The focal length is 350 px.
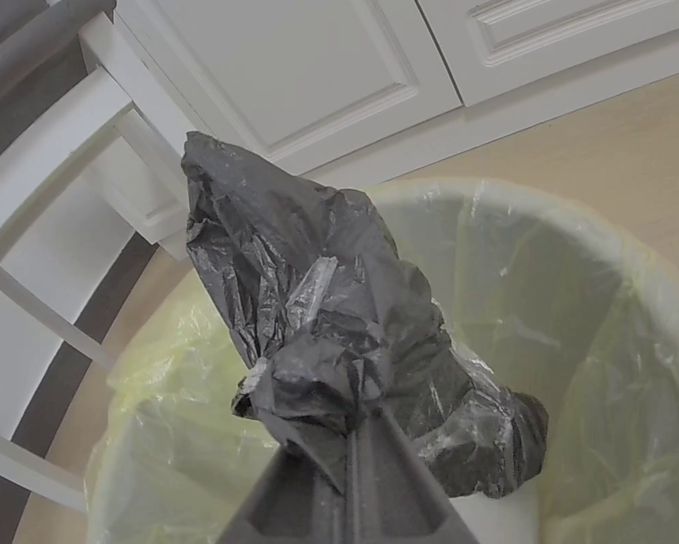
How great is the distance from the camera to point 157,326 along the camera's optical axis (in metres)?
0.18

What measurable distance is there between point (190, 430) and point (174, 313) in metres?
0.06

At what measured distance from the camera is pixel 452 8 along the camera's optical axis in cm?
36.8

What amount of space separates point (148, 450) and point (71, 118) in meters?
0.23

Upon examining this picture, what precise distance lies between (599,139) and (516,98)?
13.7 cm

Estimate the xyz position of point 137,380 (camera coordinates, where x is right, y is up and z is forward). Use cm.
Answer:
(-10.3, -5.9, 16.6)

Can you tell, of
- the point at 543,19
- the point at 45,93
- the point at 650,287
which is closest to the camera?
the point at 650,287

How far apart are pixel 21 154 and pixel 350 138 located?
1.512 feet

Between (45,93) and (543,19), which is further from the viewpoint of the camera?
(543,19)

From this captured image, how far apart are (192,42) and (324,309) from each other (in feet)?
1.82

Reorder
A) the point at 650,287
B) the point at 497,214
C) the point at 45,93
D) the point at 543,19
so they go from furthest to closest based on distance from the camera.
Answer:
the point at 543,19 → the point at 45,93 → the point at 497,214 → the point at 650,287

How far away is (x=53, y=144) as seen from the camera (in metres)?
0.20

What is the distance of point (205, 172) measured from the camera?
8.9 centimetres

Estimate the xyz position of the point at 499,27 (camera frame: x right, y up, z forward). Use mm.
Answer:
(220, 320, 375)

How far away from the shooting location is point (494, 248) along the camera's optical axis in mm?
129

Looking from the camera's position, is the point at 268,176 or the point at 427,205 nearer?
the point at 268,176

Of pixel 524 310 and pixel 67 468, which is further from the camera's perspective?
pixel 67 468

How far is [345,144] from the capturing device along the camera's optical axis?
1.831 ft

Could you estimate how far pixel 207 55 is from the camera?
1.506 feet

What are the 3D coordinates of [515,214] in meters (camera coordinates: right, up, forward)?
(0.063, 0.019, 0.117)

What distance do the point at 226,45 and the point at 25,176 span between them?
1.237 feet

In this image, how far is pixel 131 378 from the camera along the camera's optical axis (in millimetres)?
167

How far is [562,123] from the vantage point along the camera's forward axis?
45.7 cm
